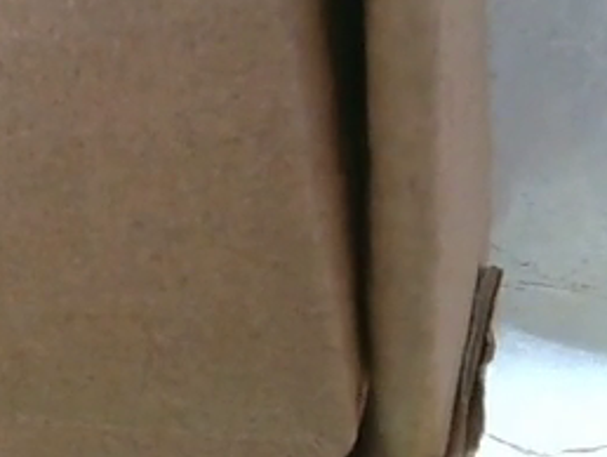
Less than 0.06 meters from the camera: is that where the surface at (398, 128) is? Reply YES or NO.
NO
Checking: how far is the surface at (403, 170) from the surface at (354, 126)?
0.007 meters
Which is nearest the camera out of the surface at (575, 224) and the surface at (344, 321)?
the surface at (344, 321)
Give the depth of the surface at (403, 170) relative to the camera.
0.086 meters
Based on this photo, what's the distance between the surface at (172, 203) and the surface at (168, 74)?
0.012 meters
What is the direct line distance between the surface at (575, 224) and the surface at (344, 321)?
0.040 meters
What's the z-distance of the surface at (172, 203) from the camera?
0.081 meters
